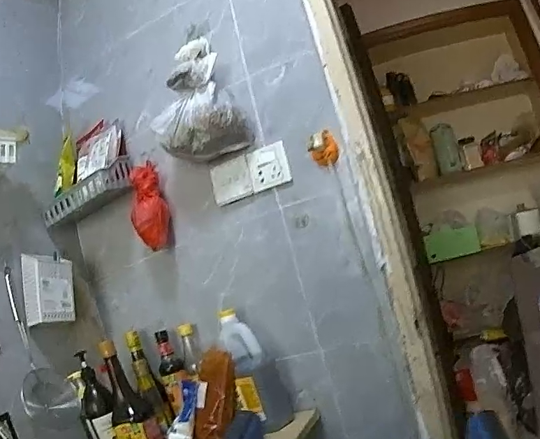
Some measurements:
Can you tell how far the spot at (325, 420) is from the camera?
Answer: Depth: 81.0 cm.
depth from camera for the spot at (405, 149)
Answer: Around 198.5 cm.
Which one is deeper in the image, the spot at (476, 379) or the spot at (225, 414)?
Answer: The spot at (476, 379) is the more distant one.
